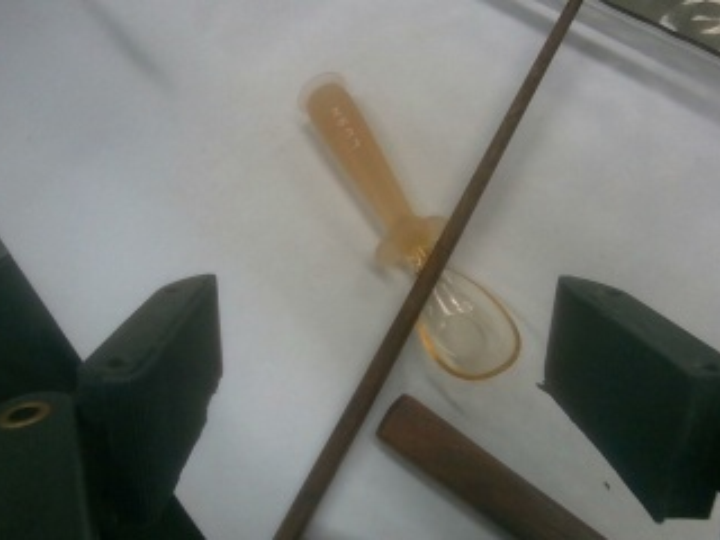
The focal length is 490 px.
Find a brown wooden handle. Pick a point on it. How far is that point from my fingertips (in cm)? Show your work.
Where the fingertips would meet: at (377, 299), depth ≈ 11.2 cm
Brown wooden handle: at (471, 466), depth ≈ 13.8 cm
Forward = object depth - fingertip depth = 13.8 - 11.2 = 2.6 cm
Right of the fingertips ≈ 2.9 cm
Down from the fingertips ≈ 4.9 cm
Straight-line distance = √(forward² + right² + down²) = √(2.6² + 2.9² + 4.9²) = 6.3 cm
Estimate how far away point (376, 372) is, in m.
0.16
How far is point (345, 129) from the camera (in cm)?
18.7
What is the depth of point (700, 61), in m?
0.18
